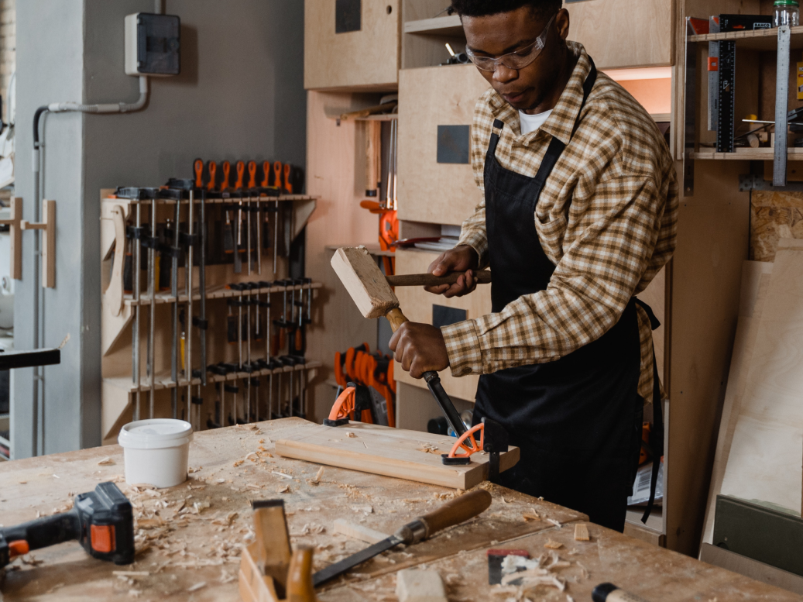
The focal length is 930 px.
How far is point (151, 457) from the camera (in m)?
1.506
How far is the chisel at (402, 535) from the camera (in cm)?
130.1
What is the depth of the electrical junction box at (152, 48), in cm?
347.7
